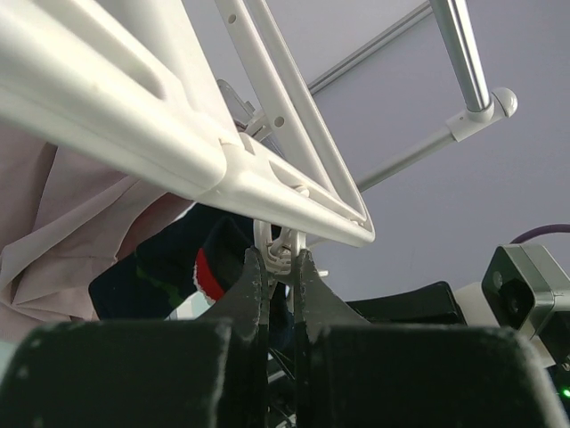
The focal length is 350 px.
[request] Checking: how far is point (71, 219) from my camera right now? Round it.
[reply] 35 centimetres
[request] When you look at this photo, can you tell me which of the two, point (439, 256) or point (549, 292), is positioned farther away from the camera that took it?
[reply] point (439, 256)
[request] How far off is point (155, 371) from whoever took this picture? Round it.
[reply] 3 centimetres
[request] Where along the depth axis is point (513, 13), counting from the camera? Round it.
[reply] 83 centimetres
